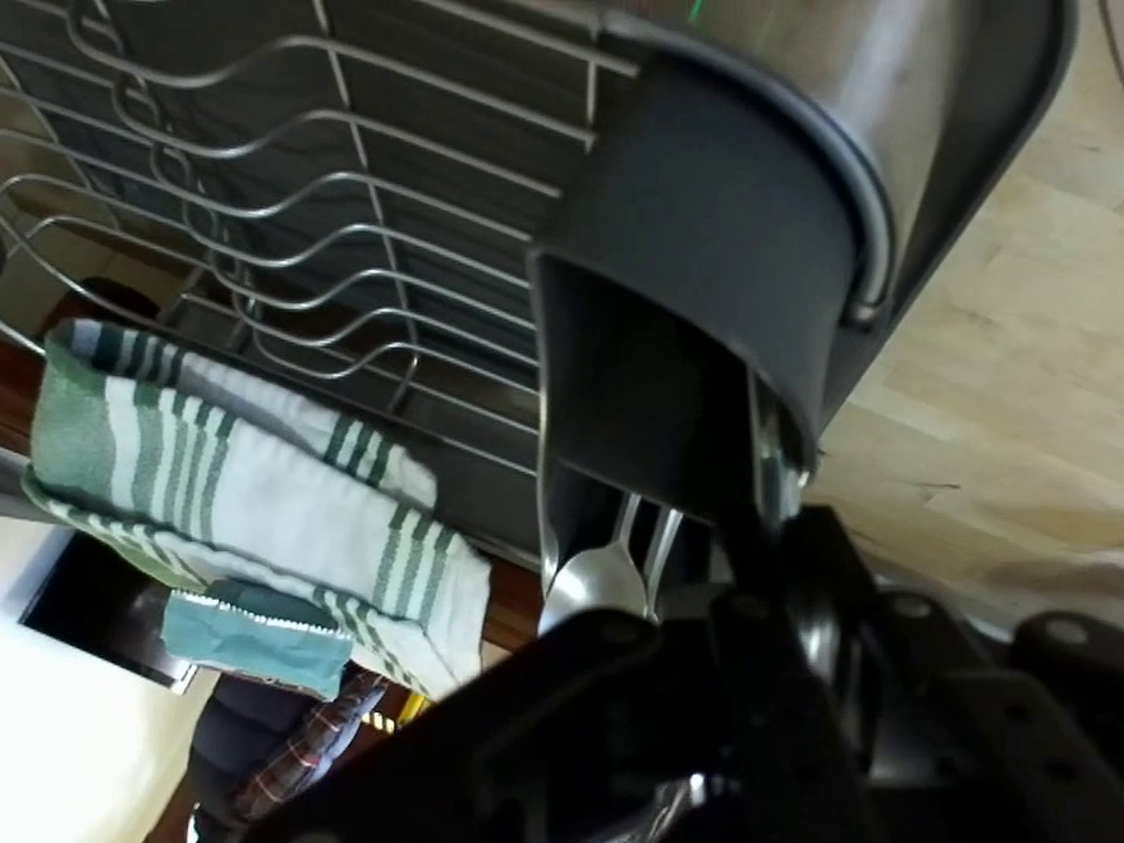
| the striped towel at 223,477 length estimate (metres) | 0.229 |
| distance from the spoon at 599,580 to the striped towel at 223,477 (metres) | 0.218 |
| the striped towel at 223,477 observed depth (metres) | 0.435 |
